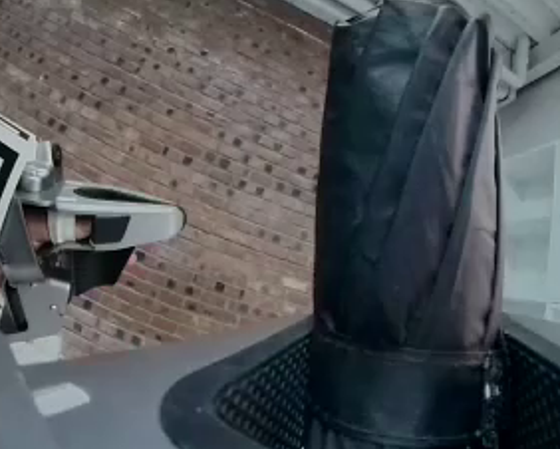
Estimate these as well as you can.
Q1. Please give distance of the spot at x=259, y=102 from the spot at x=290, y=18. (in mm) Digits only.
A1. 578

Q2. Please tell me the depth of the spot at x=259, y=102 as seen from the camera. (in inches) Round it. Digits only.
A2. 59

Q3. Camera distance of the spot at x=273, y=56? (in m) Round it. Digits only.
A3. 1.53

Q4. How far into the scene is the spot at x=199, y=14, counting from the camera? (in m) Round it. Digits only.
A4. 1.50

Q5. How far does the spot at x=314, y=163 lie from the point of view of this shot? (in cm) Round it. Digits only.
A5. 152

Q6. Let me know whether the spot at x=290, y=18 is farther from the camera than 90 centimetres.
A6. yep

